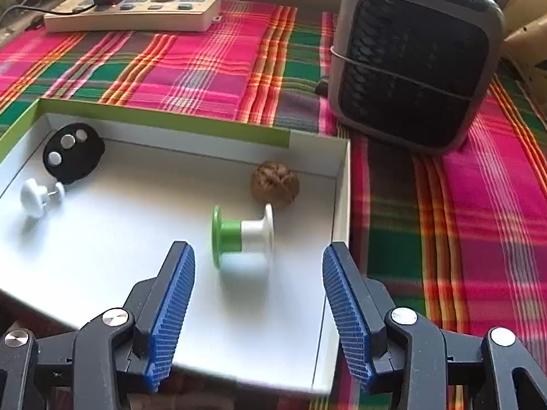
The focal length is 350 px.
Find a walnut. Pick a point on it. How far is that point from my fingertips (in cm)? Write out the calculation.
Where the fingertips would meet: pixel (258, 259), depth ≈ 12.9 cm
Walnut: pixel (275, 183), depth ≈ 19.5 cm
Ahead = object depth − fingertip depth = 19.5 − 12.9 = 6.6 cm
Right of the fingertips ≈ 1.0 cm
Down from the fingertips ≈ -2.5 cm
Straight-line distance = √(ahead² + right² + down²) = √(6.6² + 1.0² + (-2.5)²) = 7.1 cm
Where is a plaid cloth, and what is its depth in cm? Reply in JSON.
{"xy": [481, 236], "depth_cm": 19.7}
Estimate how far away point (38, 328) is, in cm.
14.7
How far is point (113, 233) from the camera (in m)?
0.193
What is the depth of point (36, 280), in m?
0.166
